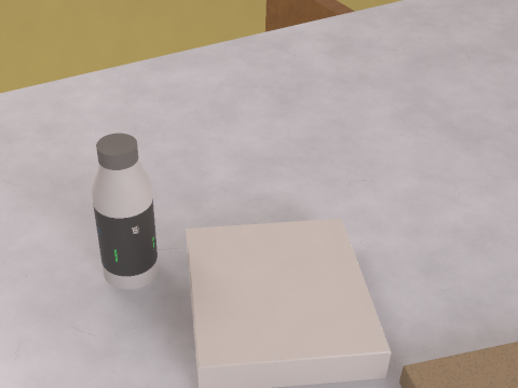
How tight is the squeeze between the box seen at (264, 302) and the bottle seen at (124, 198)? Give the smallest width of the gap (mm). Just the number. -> 25
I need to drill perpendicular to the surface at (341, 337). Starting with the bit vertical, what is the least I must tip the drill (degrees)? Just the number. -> 0
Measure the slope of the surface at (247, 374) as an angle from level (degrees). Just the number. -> 90
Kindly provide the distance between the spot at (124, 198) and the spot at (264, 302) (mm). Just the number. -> 130
